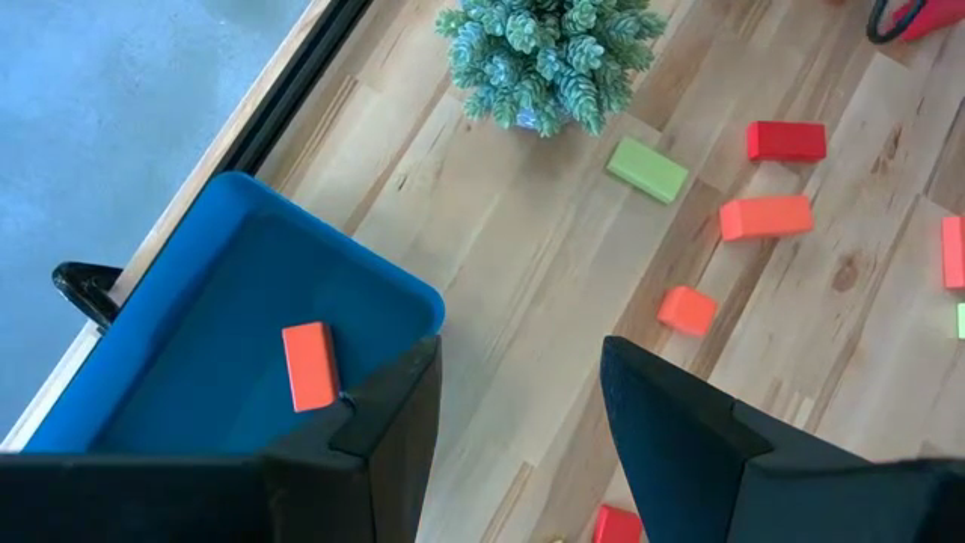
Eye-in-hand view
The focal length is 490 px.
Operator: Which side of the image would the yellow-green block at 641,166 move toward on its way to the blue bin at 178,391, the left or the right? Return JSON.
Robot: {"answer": "left"}
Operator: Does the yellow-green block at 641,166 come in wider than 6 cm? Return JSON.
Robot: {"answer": false}
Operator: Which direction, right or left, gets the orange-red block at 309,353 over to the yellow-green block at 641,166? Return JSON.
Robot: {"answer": "right"}
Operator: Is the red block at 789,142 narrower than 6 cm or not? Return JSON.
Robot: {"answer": true}
